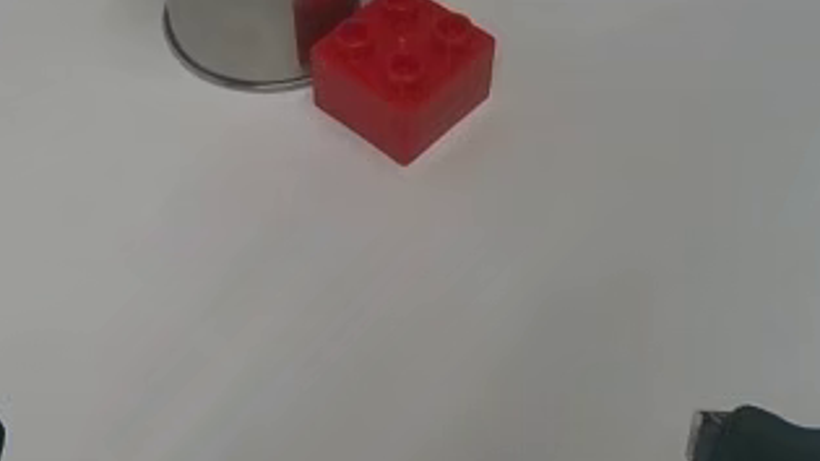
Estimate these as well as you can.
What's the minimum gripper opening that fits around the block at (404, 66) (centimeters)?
3.6 cm
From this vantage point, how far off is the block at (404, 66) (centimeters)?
23.9 cm
